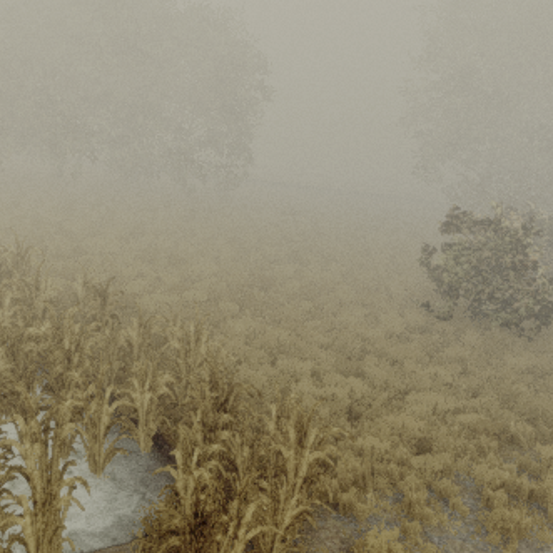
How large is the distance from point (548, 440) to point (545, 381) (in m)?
2.45

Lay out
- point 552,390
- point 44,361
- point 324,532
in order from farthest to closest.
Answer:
point 552,390 > point 44,361 > point 324,532

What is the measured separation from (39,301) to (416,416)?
751cm

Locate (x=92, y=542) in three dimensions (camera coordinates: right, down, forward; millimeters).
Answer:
(-2254, 3235, 6193)

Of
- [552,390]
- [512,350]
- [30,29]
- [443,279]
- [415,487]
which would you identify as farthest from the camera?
[30,29]

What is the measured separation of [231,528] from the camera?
4.56 m

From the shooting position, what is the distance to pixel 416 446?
32.0 feet

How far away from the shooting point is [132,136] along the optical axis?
108ft

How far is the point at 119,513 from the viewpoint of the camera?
6783 mm

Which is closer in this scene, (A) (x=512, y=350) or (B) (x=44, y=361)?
(B) (x=44, y=361)

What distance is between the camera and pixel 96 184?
32174 mm

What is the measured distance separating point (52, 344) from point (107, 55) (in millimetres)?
24565

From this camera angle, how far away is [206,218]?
27601mm

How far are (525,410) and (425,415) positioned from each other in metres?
2.42

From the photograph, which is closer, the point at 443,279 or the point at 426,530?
the point at 426,530

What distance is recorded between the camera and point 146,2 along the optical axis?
31109 mm

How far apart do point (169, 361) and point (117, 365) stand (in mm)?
953

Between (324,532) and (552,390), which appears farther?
(552,390)

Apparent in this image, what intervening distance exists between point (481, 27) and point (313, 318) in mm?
29411

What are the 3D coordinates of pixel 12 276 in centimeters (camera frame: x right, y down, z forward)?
(-595, 0, 1124)

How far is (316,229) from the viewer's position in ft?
98.3

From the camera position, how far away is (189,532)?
15.9ft
